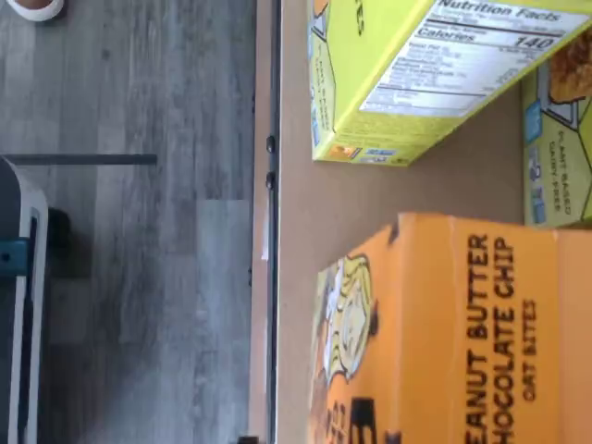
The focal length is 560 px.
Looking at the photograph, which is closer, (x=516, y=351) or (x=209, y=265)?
(x=516, y=351)

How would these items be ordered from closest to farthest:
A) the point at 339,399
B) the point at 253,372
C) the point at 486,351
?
the point at 486,351 < the point at 339,399 < the point at 253,372

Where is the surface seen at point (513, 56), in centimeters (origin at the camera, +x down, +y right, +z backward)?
(-5.1, 6.2, -16.5)

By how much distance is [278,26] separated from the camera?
0.990ft

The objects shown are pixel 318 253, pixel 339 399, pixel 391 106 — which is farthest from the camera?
pixel 318 253

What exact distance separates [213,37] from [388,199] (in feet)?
2.859

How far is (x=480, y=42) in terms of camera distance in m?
0.156

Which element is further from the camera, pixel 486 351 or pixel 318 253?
pixel 318 253

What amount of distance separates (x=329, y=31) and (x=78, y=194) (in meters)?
0.848

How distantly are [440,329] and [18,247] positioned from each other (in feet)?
1.962

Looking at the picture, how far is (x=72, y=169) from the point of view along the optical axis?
981mm

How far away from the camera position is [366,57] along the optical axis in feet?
0.600

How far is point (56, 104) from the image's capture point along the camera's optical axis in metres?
0.998

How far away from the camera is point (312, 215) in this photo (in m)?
0.271

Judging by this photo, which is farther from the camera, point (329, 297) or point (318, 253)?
point (318, 253)

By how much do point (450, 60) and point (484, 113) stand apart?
0.434ft

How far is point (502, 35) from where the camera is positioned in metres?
0.153

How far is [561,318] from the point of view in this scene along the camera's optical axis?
0.120 m

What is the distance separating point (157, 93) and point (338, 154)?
0.836m

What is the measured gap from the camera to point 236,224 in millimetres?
992

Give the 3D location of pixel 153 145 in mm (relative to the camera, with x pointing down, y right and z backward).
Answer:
(-155, -270, -1002)

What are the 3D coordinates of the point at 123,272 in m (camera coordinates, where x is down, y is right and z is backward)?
(0.069, -0.309, -0.960)

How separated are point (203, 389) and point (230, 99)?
51.8 cm
